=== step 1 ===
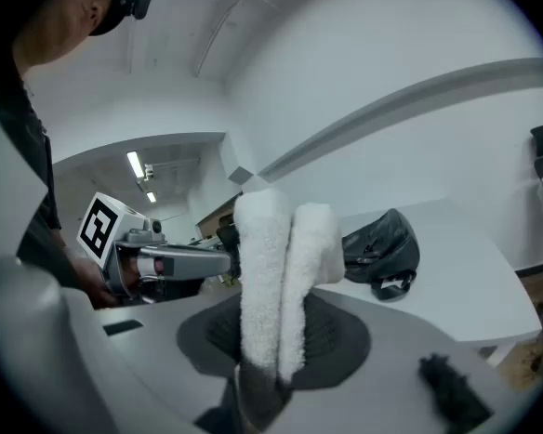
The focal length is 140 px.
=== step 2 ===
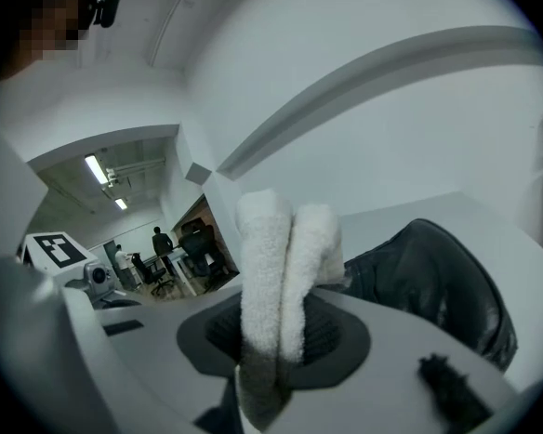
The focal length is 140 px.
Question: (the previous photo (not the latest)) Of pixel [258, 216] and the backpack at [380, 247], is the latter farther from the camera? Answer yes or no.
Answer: Yes.

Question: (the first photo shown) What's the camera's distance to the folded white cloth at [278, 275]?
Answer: 7.1 centimeters.

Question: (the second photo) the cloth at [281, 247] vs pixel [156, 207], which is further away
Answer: Pixel [156, 207].

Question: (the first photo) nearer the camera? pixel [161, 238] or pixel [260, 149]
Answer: Pixel [161, 238].

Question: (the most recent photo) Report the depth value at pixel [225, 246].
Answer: 212.6 centimeters.

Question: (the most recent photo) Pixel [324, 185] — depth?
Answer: 83.5 centimeters.

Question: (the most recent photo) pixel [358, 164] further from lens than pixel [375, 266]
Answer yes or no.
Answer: Yes.

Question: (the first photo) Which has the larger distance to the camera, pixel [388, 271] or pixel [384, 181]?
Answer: Pixel [384, 181].

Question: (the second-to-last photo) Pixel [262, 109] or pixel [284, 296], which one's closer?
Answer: Pixel [284, 296].

